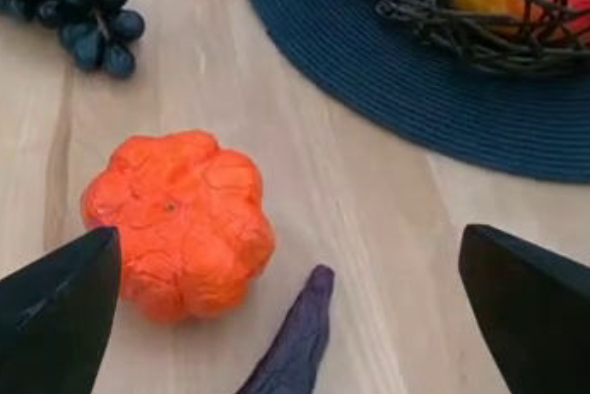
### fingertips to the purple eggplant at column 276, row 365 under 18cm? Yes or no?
Yes

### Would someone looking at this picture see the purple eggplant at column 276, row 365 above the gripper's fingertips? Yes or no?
No

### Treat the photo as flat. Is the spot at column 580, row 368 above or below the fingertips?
Below

